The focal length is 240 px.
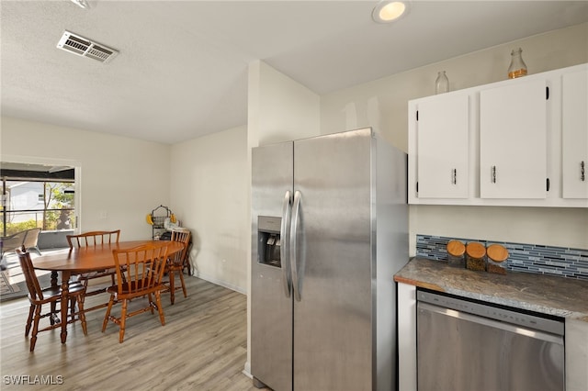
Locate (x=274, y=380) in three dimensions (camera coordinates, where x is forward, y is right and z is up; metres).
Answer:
(1.75, -0.14, -1.32)

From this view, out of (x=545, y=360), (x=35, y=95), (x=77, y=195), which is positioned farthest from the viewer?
(x=77, y=195)

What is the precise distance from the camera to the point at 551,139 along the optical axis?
140 centimetres

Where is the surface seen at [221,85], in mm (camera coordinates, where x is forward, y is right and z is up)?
(2518, -741, 1128)

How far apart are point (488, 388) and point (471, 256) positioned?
0.76 meters

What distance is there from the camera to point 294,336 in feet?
5.35

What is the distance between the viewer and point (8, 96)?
108 inches

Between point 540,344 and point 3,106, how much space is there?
17.7 feet

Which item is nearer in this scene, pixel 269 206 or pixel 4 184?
pixel 269 206

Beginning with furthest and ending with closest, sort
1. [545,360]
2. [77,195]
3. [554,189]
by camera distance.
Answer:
[77,195] → [554,189] → [545,360]

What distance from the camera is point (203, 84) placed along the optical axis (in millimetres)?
2490

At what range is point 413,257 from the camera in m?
2.05

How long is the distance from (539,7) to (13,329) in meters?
5.39

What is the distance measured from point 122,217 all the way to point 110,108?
2.26 m

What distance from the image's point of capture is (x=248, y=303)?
206cm

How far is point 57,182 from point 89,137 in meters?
1.73

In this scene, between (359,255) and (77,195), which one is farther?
(77,195)

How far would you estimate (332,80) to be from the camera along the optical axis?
93.5 inches

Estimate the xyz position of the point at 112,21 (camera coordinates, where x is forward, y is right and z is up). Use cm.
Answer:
(158, -117, 113)

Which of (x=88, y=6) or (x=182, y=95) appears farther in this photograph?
(x=182, y=95)

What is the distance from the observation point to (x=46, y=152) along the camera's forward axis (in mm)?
3732

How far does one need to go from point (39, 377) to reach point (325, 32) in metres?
3.47

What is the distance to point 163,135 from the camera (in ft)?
14.7
